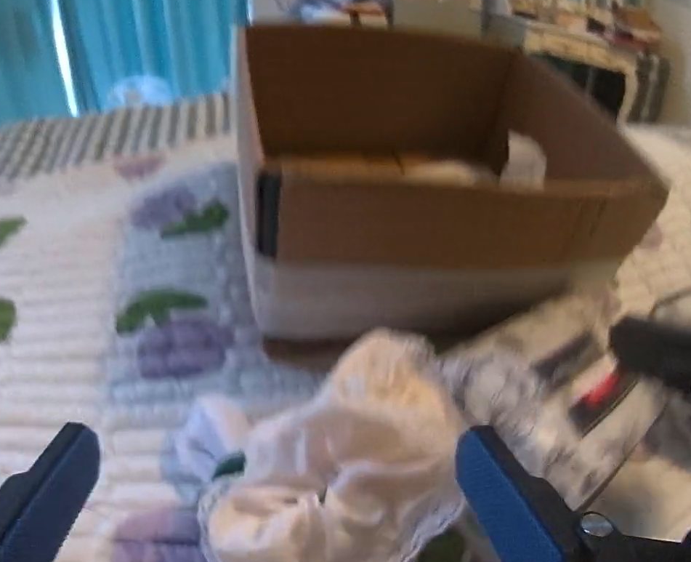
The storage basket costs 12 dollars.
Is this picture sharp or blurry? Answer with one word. Blurry
Kindly provide the distance between the spot at (487, 292) and the spot at (564, 375). Around 6 centimeters
The brown cardboard box at (433, 230) and the spot at (296, 395): which one is nearer to the camera? The brown cardboard box at (433, 230)
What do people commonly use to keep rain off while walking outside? An umbrella or raincoat
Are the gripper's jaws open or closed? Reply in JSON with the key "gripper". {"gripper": "open"}
Give me the range from the camera to the spot at (564, 375). Around 16 centimeters
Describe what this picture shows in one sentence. An open cardboard box sits on a quilted bedspread with a flower pattern, with a crumpled pale cloth in front of it and blue curtains in the background.
Depth to the spot at (221, 526), please. Around 12 centimeters
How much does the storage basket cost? The storage basket costs 12 dollars.
